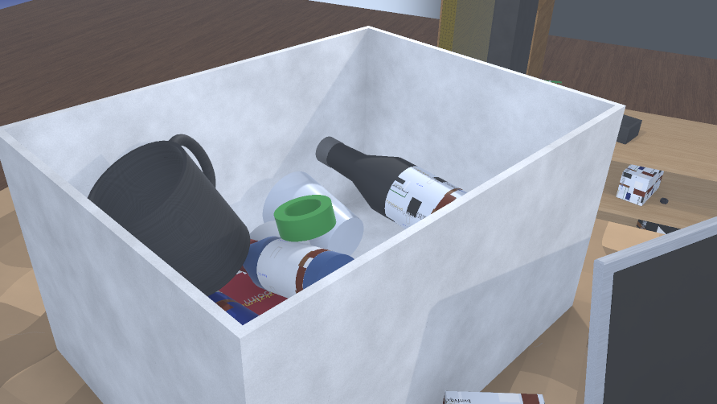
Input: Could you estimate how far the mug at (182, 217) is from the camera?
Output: Roughly 0.47 m from the viewpoint.
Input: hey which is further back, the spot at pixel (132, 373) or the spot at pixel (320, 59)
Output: My answer is the spot at pixel (320, 59).
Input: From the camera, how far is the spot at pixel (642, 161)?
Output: 1.46 m, roughly.
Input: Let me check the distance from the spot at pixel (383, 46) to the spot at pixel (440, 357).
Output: Around 0.37 m.
